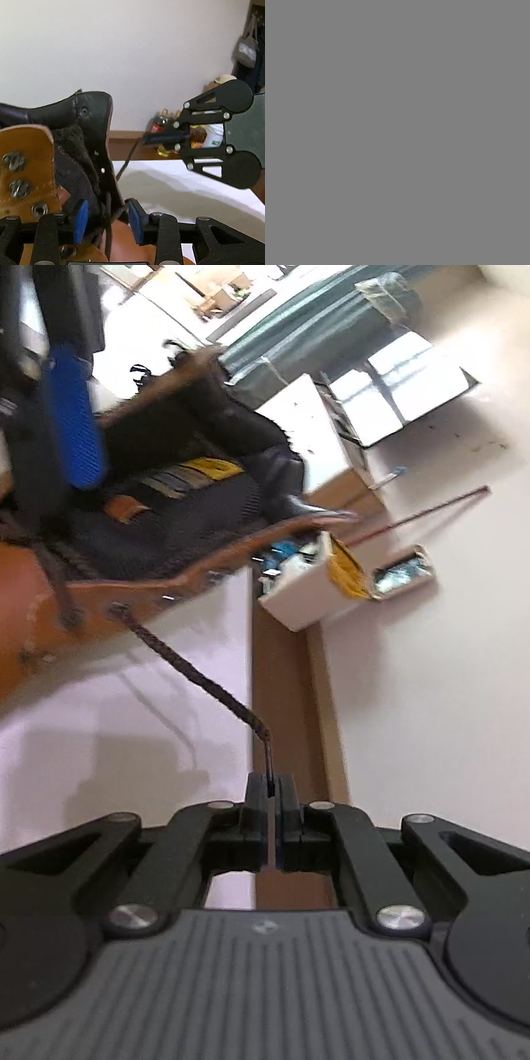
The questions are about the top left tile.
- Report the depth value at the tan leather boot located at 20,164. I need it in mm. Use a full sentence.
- The z-distance from the camera to the tan leather boot located at 20,164 is 122 mm.
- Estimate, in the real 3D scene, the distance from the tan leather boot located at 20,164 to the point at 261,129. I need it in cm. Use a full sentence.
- Measured point to point, the tan leather boot located at 20,164 and the point at 261,129 are 20.3 cm apart.
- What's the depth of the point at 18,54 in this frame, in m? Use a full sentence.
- The range from the camera to the point at 18,54 is 1.267 m.
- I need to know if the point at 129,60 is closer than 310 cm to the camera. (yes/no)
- Yes
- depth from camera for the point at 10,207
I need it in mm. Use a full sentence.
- The z-distance from the camera to the point at 10,207 is 121 mm.
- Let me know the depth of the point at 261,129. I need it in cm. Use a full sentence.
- In this image, the depth of the point at 261,129 is roughly 17.6 cm.
